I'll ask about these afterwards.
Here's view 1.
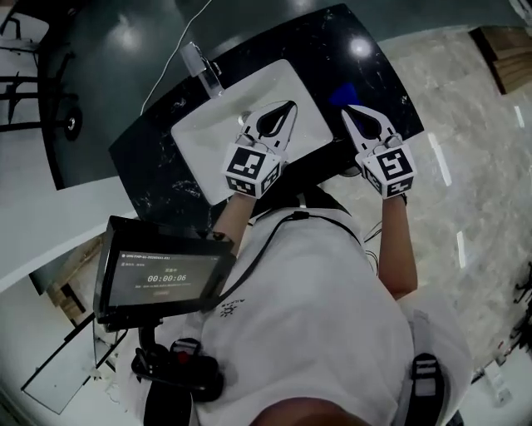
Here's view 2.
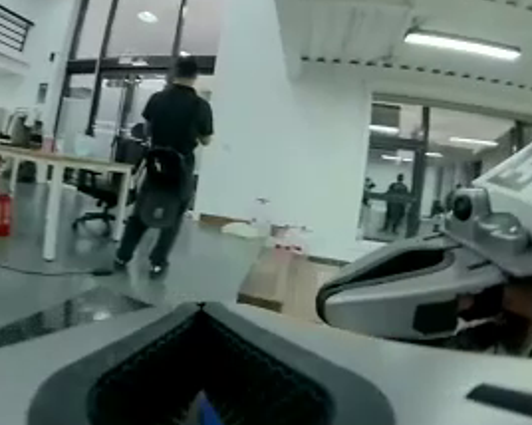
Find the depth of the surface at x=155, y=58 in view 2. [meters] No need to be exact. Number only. 4.6
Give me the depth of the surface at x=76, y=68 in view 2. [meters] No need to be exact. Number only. 4.8
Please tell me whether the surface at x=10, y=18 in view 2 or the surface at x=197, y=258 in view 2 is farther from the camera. surface at x=10, y=18 in view 2
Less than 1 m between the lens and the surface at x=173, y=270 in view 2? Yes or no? No.
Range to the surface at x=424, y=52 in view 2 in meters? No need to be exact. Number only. 3.3
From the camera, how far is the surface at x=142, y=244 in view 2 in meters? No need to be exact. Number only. 2.7
